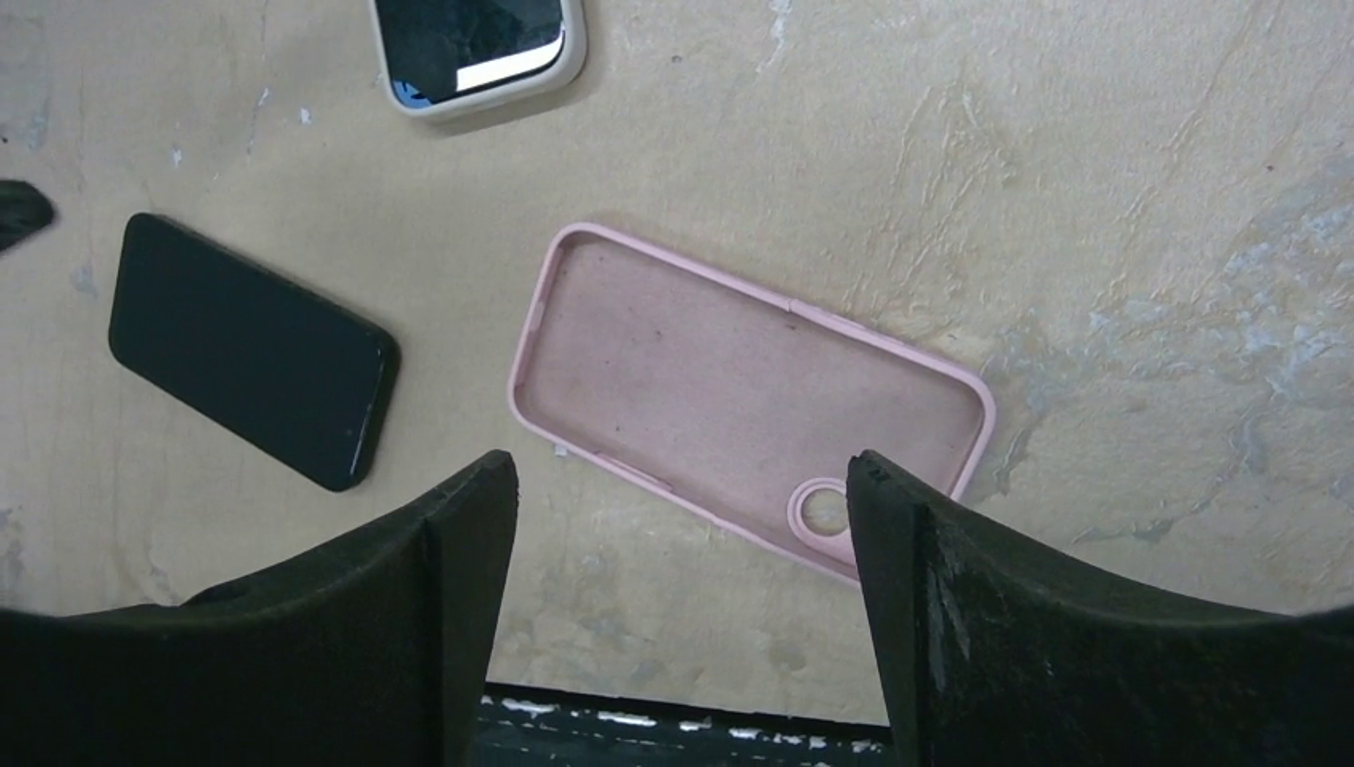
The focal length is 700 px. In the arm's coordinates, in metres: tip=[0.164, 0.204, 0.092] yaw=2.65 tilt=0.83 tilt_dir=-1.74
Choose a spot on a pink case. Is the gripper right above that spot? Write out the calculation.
Pink case: pixel (712, 387)
Spot straight below the gripper: (769, 411)
Error right in the image ≈ -0.020 m
Error up in the image ≈ 0.007 m
Image right, in the arm's axes = (cos(yaw), sin(yaw)) = (cos(2.65), sin(2.65)) = (-0.882, 0.472)
Image up, in the arm's axes = (-sin(yaw), cos(yaw)) = (-0.472, -0.882)
Move = error right × image right + error up × image up = -0.020 × (-0.882, 0.472) + 0.007 × (-0.472, -0.882) = (0.014, -0.016) m
Goal = tip + move = (0.164, 0.204) + (0.014, -0.016) = (0.178, 0.188) m
Distance to move = √(0.014² + (-0.016)²) = 0.021 m
Lined up (within 0.02 m)? 0.021 ≥ 0.02, so no
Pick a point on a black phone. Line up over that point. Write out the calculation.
Black phone: pixel (265, 355)
Spot straight below the gripper: (769, 411)
Error right in the image ≈ -0.206 m
Error up in the image ≈ 0.017 m
Image right, in the arm's axes = (cos(yaw), sin(yaw)) = (cos(2.65), sin(2.65)) = (-0.882, 0.472)
Image up, in the arm's axes = (-sin(yaw), cos(yaw)) = (-0.472, -0.882)
Move = error right × image right + error up × image up = -0.206 × (-0.882, 0.472) + 0.017 × (-0.472, -0.882) = (0.174, -0.112) m
Goal = tip + move = (0.164, 0.204) + (0.174, -0.112) = (0.338, 0.092) m
Distance to move = √(0.174² + (-0.112)²) = 0.207 m
Lined up to begin with (within 0.02 m)? 0.207 ≥ 0.02, so no
